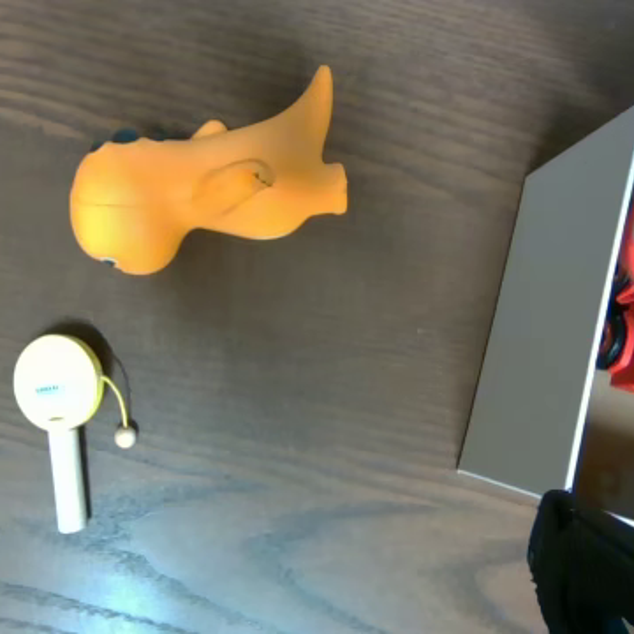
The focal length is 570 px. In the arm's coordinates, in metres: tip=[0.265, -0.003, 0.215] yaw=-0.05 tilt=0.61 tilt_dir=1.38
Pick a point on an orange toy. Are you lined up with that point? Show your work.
Orange toy: at (242, 182)
Going straight down, the gripper lands at: (209, 439)
Offset right in the picture ≈ 0.009 m
Offset up in the picture ≈ 0.119 m
Picture right, in the arm's axes = (cos(yaw), sin(yaw)) = (cos(-0.05), sin(-0.05)) = (0.999, -0.050)
Picture up, in the arm's axes = (-sin(yaw), cos(yaw)) = (0.050, 0.999)
Move = offset right × picture right + offset up × picture up = 0.009 × (0.999, -0.050) + 0.119 × (0.050, 0.999) = (0.015, 0.118) m
Target = tip + move = (0.265, -0.003) + (0.015, 0.118) = (0.280, 0.115) m
Length of the move = √(0.015² + 0.118²) = 0.119 m
Lined up (within 0.02 m)? 0.119 ≥ 0.02, so no
